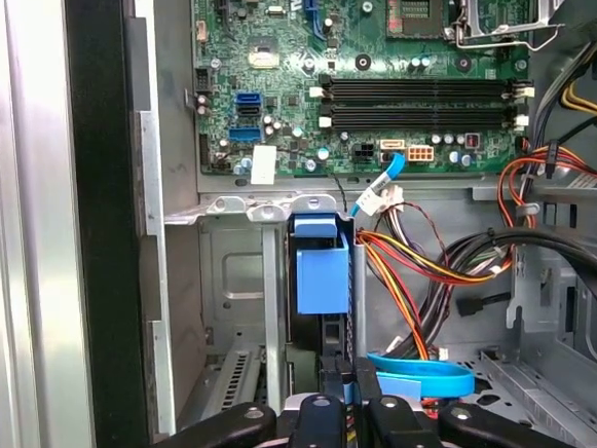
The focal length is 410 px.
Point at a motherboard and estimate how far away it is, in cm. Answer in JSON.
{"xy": [330, 66], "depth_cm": 29.2}
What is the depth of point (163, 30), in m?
0.233
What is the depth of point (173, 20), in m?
0.248
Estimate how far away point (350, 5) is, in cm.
29.1
